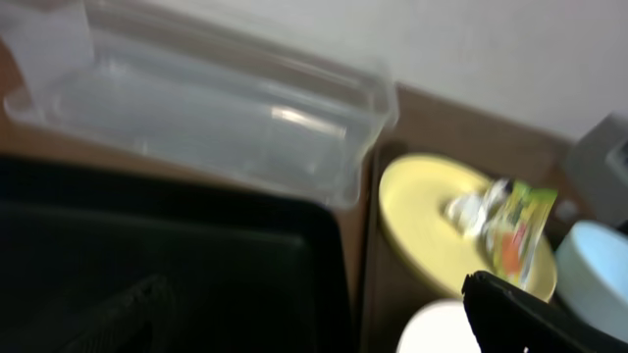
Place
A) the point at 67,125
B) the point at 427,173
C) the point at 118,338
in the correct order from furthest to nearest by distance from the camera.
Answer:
the point at 427,173 > the point at 67,125 > the point at 118,338

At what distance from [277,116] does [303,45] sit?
22.0 cm

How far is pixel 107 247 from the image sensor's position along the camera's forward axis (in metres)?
0.22

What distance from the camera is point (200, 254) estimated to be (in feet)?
0.76

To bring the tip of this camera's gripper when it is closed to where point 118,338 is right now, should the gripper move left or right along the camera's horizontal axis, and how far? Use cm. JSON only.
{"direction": "left", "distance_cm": 4.3}

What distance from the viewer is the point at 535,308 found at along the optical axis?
68 millimetres

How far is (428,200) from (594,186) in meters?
0.30

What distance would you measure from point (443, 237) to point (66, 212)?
321 millimetres

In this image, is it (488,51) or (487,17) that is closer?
(487,17)

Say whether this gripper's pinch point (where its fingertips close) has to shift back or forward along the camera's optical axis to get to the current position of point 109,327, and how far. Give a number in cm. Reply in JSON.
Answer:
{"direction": "back", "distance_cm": 2.8}

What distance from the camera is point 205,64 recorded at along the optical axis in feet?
1.41

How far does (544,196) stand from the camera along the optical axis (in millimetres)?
340

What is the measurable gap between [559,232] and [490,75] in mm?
302

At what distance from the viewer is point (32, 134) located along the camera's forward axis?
0.887 ft

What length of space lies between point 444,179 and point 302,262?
214 mm

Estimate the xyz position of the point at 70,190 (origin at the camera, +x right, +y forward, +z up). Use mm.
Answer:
(-174, 222, -10)

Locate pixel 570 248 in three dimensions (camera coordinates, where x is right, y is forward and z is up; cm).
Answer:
(23.5, 29.2, -6.6)

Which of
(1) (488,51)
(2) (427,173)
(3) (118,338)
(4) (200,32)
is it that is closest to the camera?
(3) (118,338)

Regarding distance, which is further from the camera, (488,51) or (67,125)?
(488,51)

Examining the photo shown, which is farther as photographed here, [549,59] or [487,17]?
[549,59]

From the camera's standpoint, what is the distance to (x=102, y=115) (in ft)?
1.00

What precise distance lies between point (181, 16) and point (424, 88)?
43.4cm

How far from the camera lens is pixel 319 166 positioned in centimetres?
34.0

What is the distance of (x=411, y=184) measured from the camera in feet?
1.17

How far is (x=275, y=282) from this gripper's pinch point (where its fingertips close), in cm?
14.8

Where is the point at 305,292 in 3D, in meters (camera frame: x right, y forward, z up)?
(-0.008, 0.236, -0.086)

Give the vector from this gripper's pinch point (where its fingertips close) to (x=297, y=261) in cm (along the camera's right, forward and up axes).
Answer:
(-1.4, 15.8, -3.3)
